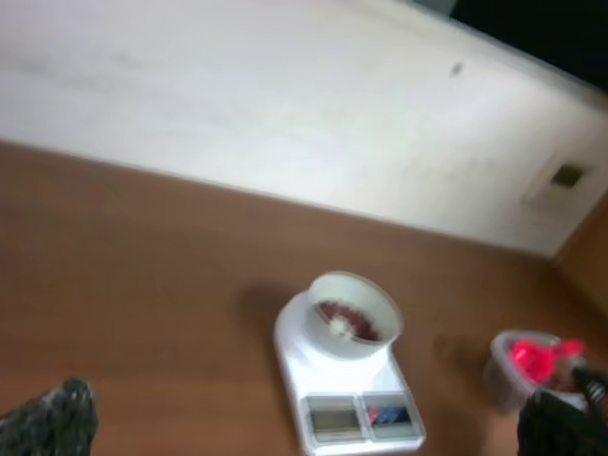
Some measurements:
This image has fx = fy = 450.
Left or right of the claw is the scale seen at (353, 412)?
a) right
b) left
a)
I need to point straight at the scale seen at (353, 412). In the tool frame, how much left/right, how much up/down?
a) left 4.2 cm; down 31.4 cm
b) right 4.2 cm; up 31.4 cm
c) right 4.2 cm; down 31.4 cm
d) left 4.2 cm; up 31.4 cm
c)
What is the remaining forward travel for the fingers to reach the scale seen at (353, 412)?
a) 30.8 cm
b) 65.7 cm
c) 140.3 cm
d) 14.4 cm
a)
